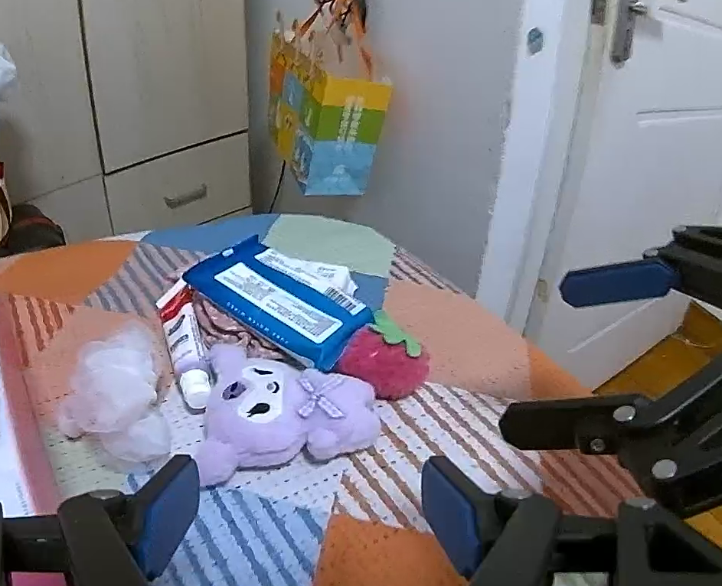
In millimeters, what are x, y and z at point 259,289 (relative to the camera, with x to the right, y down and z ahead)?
(-69, -3, 389)

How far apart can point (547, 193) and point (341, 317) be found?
0.547 m

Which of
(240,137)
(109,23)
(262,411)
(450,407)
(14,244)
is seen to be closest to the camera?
(262,411)

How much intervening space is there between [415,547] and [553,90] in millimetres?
645

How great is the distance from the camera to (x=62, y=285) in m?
0.452

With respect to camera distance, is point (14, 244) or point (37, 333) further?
point (14, 244)

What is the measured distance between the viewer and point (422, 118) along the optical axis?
82.0cm

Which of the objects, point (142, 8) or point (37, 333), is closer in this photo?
point (37, 333)

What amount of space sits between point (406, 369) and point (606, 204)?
689 millimetres

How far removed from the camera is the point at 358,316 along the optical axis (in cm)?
39.7

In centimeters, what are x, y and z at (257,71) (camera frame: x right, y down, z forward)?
(-21.1, -47.6, 114.5)

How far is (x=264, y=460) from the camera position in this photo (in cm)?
30.0

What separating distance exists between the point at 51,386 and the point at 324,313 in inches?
7.75

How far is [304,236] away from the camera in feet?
1.835

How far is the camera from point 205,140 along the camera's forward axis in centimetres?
114.4

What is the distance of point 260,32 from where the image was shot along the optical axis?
108.0cm

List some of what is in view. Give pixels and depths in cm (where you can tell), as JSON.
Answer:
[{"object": "purple plush", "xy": [283, 409], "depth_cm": 31.1}, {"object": "pink box", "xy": [7, 351]}]

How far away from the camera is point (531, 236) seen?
2.803ft
